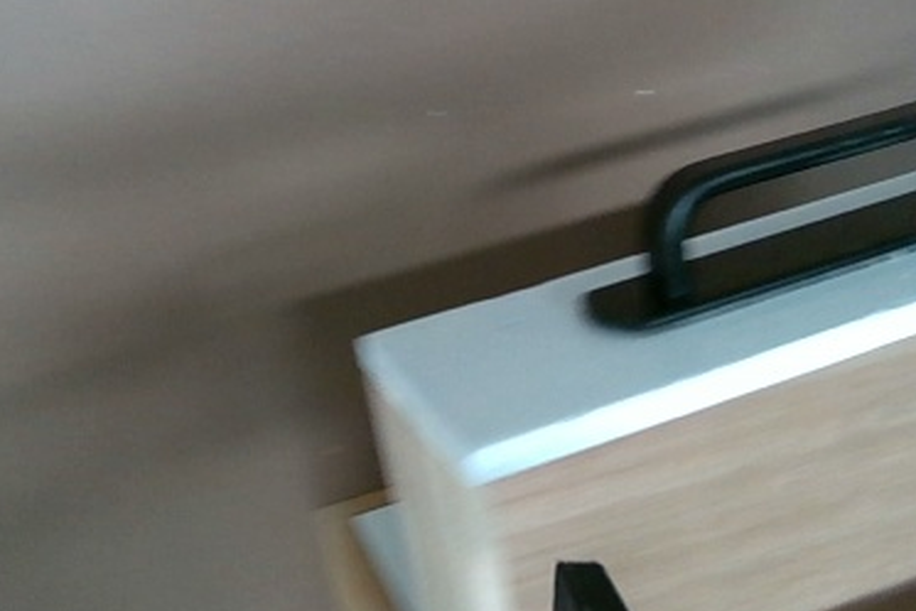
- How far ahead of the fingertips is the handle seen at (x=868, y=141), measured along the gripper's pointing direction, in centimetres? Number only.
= 11.8
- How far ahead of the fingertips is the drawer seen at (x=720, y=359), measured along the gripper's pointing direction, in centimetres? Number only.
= 7.8
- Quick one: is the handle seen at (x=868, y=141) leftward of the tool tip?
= no
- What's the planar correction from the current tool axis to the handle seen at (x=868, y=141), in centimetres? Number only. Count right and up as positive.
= [16.4, 7.6]
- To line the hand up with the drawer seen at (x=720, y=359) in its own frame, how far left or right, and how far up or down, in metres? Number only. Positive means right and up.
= [0.107, 0.021]
